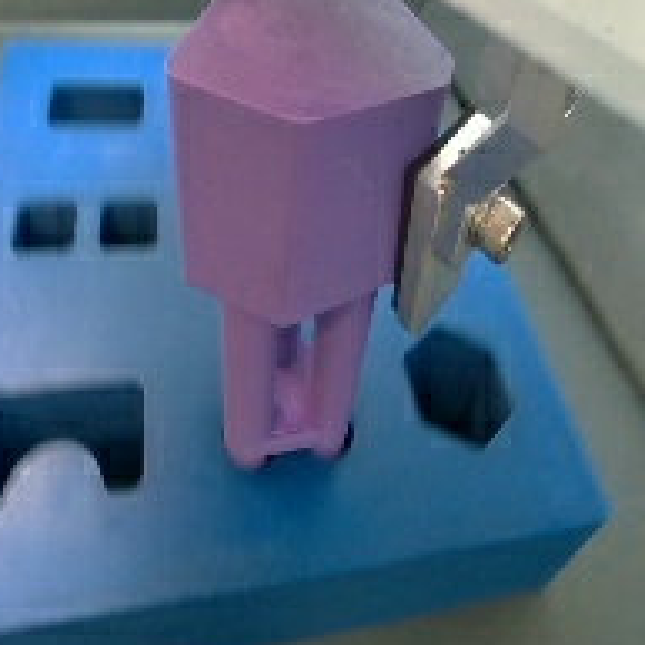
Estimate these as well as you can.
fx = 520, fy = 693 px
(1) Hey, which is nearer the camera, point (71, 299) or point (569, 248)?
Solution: point (71, 299)
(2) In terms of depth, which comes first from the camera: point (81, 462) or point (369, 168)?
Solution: point (369, 168)
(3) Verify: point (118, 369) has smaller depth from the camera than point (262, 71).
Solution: no
